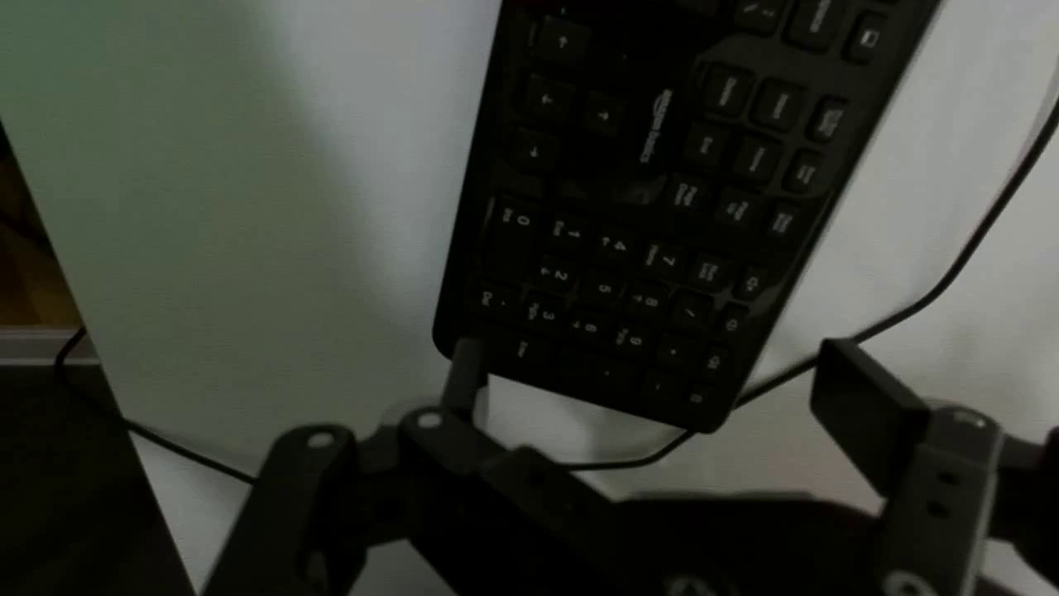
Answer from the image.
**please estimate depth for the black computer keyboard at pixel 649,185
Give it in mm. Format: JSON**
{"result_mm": 228}

